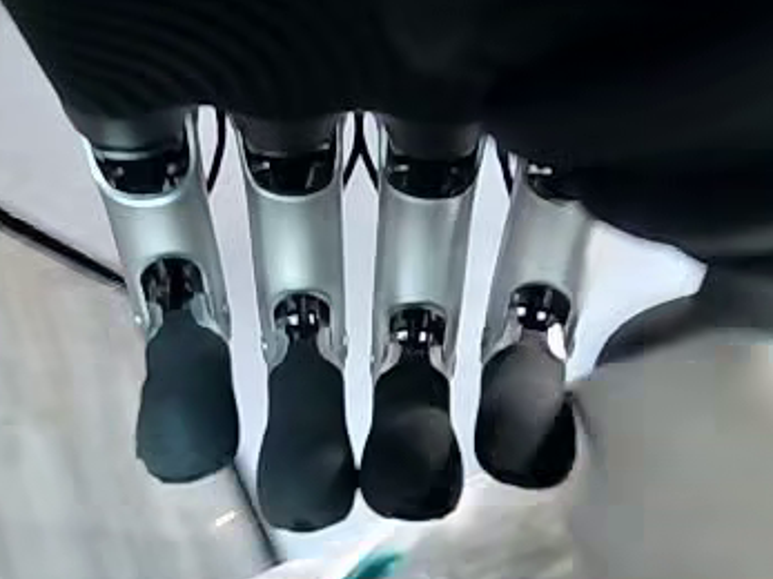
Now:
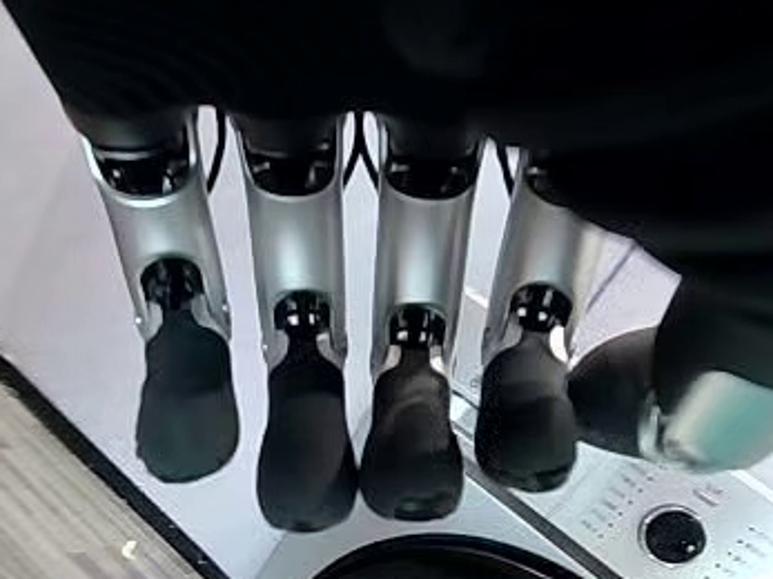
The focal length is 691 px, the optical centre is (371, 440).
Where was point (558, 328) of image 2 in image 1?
on the gripper
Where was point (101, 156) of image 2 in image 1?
on the gripper
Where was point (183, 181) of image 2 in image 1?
on the gripper
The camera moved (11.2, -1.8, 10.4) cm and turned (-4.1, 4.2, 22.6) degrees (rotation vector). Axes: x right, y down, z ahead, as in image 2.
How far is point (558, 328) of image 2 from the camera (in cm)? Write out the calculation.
In image 1: it moves with the camera, so can't triangulate
Estimated depth: about 11.7 cm
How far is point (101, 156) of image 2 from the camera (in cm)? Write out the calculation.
In image 1: it moves with the camera, so can't triangulate
Estimated depth: about 10.7 cm
